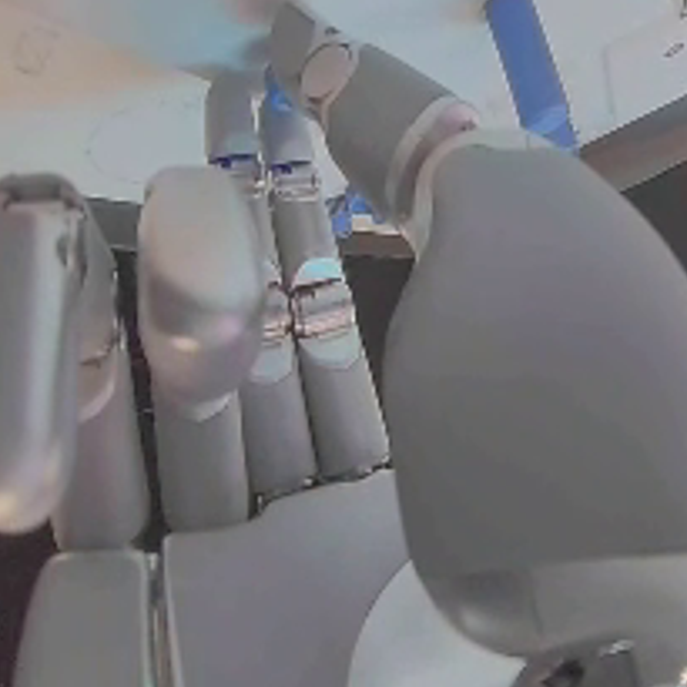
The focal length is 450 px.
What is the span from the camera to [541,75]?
0.376 ft

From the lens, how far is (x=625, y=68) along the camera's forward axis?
0.198 m

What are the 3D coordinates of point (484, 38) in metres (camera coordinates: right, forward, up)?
(0.056, 0.157, 0.096)

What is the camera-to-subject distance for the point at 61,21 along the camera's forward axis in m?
0.106

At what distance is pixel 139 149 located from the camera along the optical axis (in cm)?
18.6

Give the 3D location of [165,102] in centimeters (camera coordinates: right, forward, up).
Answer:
(-7.0, 15.8, 7.1)

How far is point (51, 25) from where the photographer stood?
0.106 metres

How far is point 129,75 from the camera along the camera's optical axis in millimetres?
139

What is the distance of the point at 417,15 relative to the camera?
0.452ft

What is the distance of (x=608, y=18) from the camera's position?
15.5cm

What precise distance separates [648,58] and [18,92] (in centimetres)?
30.0

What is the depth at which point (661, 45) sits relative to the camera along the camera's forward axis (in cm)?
18.0

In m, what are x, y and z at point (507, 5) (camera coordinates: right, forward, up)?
(0.051, 0.118, 0.084)
